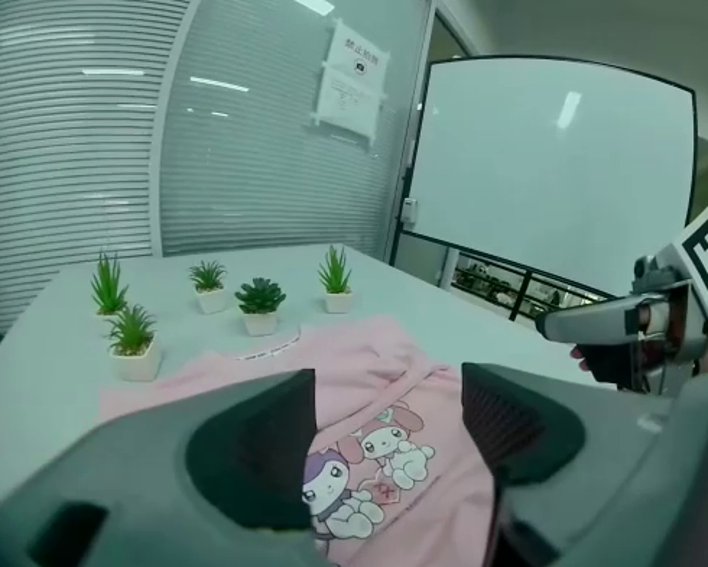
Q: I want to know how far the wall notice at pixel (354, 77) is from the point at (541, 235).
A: 101 cm
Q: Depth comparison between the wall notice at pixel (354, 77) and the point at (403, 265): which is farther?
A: the point at (403, 265)
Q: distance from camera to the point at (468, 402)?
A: 8 cm
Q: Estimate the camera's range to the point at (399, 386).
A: 27 cm
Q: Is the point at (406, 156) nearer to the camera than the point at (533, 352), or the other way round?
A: the point at (533, 352)
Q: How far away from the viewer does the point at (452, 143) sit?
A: 78 cm
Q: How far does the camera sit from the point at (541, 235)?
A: 63 cm
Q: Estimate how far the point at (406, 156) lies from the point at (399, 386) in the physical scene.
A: 120 cm
